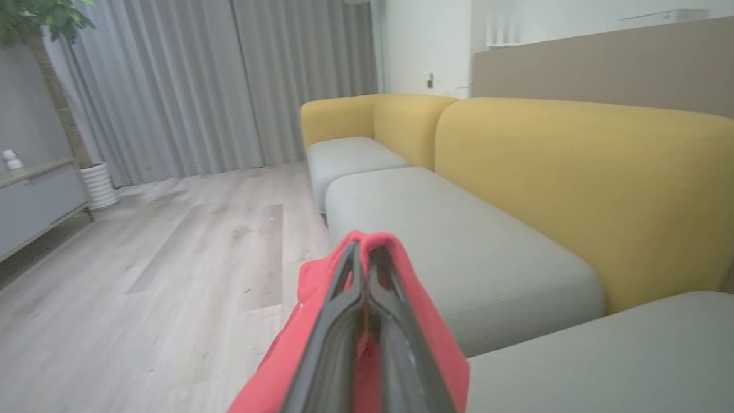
Camera-to-wooden floor @ (150, 268) range? Tell me briefly.
Approximately 1.58 metres.
How far off is the spot at (653, 384) from the wooden floor @ (150, 268)? Tell me briefly.
Around 1.96 metres, point to point.
Roughly how much farther back than the yellow backrest @ (589, 174) is the spot at (286, 98)? Tell me briefly.
2.58 metres, approximately.
Is the spot at (410, 24) at less than 1 metre from the camera? Write 1 for yes and 0 for no.
0
How far off is the spot at (218, 14) from whoever took this picture? Tell me briefly.
2.98 metres.
Tell me the distance from the viewpoint to the spot at (232, 363). Tell me briefly.
Roughly 0.96 metres from the viewpoint.
